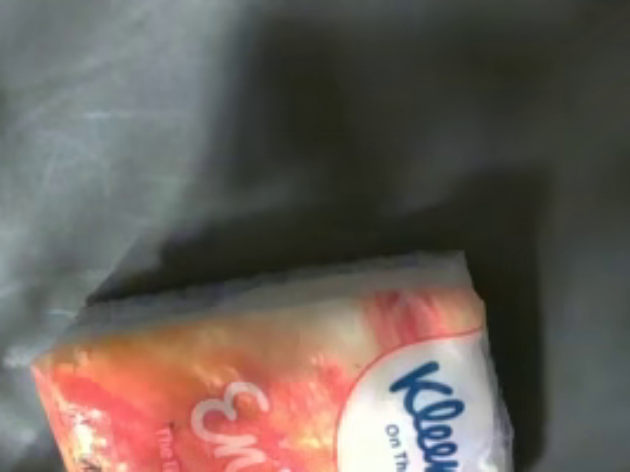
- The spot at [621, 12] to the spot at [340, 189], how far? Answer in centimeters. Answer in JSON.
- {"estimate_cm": 5.1}
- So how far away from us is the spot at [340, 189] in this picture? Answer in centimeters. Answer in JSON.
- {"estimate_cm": 13.4}
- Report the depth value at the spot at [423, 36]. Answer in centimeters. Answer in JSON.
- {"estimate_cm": 12.4}
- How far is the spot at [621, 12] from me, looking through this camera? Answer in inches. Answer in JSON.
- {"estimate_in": 4.8}
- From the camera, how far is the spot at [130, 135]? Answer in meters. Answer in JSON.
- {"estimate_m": 0.133}
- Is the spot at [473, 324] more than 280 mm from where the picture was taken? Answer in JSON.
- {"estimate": false}
